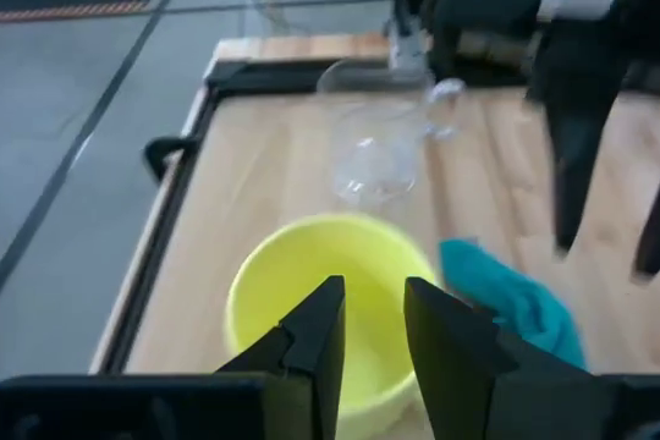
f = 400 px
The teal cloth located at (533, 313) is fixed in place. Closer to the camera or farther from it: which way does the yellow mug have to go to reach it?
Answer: Farther.
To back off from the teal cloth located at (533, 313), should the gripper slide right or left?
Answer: Left.
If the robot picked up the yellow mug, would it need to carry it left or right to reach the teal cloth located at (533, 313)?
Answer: Right.
